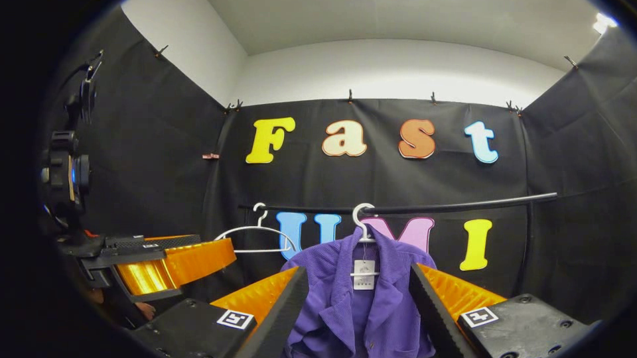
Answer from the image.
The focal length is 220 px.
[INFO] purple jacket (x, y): (358, 318)
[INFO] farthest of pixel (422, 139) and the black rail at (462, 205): pixel (422, 139)
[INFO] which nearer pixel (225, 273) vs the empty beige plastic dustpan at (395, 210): not in the image
